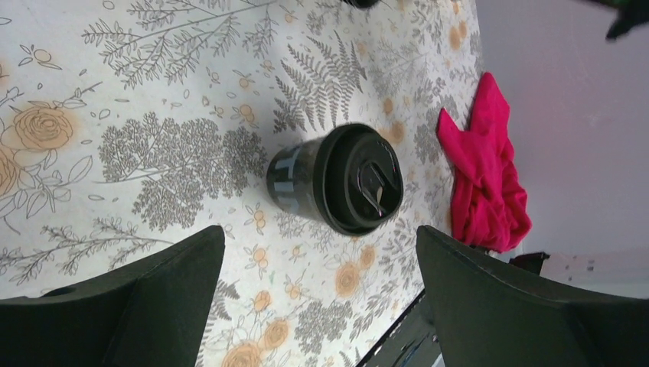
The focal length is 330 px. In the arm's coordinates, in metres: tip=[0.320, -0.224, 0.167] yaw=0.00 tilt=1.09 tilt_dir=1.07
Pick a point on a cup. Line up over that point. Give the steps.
Cup: at (334, 181)
Going straight down, the gripper lands at: (190, 212)
Offset right in the picture ≈ 0.062 m
Offset up in the picture ≈ 0.025 m
Picture right, in the arm's axes = (cos(yaw), sin(yaw)) = (cos(0.00), sin(0.00)) = (1.000, 0.000)
Picture up, in the arm's axes = (-sin(yaw), cos(yaw)) = (0.000, 1.000)
Move = offset right · picture right + offset up · picture up = 0.062 · (1.000, 0.000) + 0.025 · (0.000, 1.000) = (0.062, 0.025) m
Target = tip + move = (0.320, -0.224) + (0.062, 0.025) = (0.382, -0.199) m
Distance to move = √(0.062² + 0.025²) = 0.067 m
Already lined up (within 0.02 m)? 0.067 ≥ 0.02, so no
